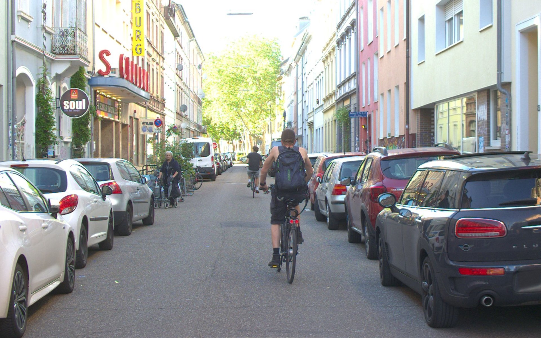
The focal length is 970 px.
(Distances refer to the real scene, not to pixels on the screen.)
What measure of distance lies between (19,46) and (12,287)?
62.5 ft

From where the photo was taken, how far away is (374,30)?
45222 mm

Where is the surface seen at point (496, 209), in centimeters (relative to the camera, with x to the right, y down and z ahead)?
(187, 36, 792)

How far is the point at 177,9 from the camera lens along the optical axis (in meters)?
79.7

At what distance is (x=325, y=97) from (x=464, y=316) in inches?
2783

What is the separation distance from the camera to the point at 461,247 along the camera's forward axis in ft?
25.9

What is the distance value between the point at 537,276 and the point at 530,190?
0.72m

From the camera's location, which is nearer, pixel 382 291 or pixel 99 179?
pixel 382 291

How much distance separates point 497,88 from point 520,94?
2.05 m

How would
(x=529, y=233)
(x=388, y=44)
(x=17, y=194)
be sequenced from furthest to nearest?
(x=388, y=44) → (x=17, y=194) → (x=529, y=233)

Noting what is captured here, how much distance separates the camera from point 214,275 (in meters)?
11.8

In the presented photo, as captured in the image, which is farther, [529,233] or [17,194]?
[17,194]

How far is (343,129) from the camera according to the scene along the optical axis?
204 ft

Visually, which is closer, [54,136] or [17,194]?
[17,194]

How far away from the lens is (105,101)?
3979cm

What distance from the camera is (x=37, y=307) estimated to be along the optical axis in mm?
8334

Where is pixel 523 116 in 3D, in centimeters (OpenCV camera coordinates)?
(532, -101, 2014)

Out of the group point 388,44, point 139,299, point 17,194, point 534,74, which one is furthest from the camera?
point 388,44

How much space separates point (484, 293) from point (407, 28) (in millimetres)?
28175

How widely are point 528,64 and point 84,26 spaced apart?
1606 cm

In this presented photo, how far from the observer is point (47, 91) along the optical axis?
29.3 m

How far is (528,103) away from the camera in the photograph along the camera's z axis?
65.1 ft

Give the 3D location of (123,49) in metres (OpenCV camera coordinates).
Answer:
(-6.71, -5.35, 44.64)
